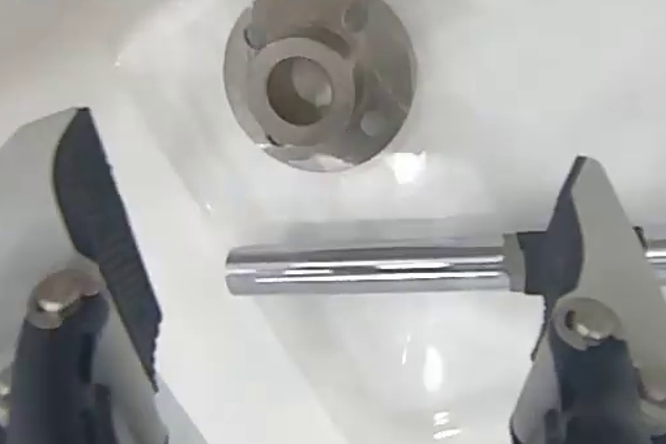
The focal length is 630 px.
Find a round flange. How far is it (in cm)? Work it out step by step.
Pixel: (316, 68)
Opposite edges: (223, 73), (414, 73)
Span in the image = 414 - 223 = 191 px
Actual span ~ 5.2 cm
Distance from the camera = focal length * actual span / span in the image = 630 * 5.2 / 191 = 17.2 cm
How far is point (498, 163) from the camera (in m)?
0.178
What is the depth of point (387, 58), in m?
0.161
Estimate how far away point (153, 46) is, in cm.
19.2
